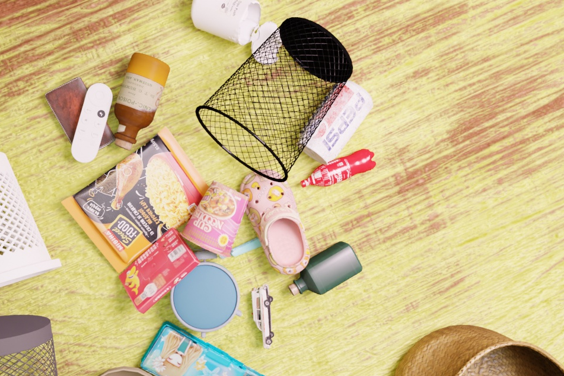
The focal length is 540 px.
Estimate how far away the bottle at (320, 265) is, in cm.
99.1
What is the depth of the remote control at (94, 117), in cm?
91.6
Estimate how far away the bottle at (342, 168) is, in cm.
98.5
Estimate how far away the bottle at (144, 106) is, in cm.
91.7
